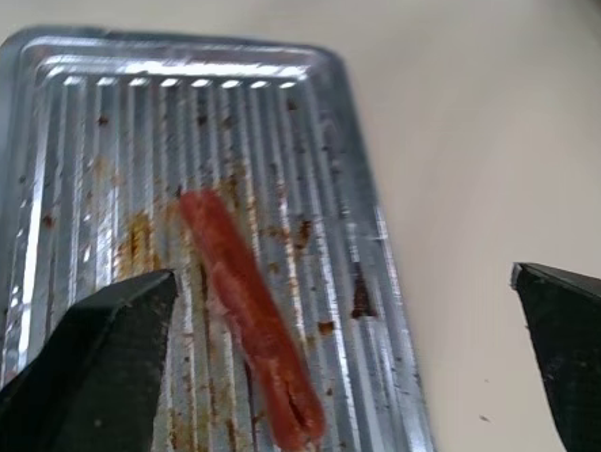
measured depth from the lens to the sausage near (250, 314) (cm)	17.7
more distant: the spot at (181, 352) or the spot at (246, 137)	spot at (246, 137)
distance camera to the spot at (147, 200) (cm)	20.1
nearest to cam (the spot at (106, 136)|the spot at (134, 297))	spot at (134, 297)
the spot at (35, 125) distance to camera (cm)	20.4
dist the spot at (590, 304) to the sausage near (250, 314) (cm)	12.0
